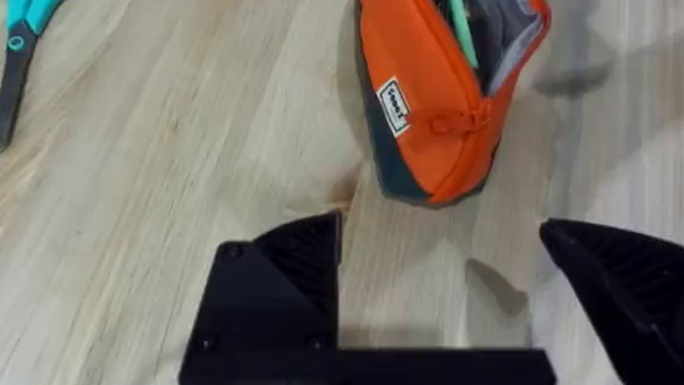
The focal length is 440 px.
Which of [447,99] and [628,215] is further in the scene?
[628,215]

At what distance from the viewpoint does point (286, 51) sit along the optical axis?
371mm

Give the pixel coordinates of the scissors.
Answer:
[25,37]

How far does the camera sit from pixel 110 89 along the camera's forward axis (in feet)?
1.16

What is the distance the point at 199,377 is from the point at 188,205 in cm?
22.5

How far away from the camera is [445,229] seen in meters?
0.32

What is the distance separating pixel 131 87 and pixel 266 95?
0.11 m

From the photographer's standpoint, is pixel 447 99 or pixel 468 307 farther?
pixel 468 307

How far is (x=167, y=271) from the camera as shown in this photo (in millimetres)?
308

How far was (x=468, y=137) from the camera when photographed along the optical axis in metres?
0.27

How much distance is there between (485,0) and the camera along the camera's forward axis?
32.0cm

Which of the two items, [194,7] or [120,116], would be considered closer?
[120,116]

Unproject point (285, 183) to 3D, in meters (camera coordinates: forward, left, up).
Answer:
(0.331, 0.042, 0.006)

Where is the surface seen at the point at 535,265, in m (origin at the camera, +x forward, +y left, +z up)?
(0.316, -0.138, -0.052)

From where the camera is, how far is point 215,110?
35.0 centimetres

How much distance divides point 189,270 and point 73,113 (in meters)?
0.16

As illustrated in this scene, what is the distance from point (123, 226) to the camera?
12.50 inches

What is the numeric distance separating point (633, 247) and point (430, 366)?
0.379 ft
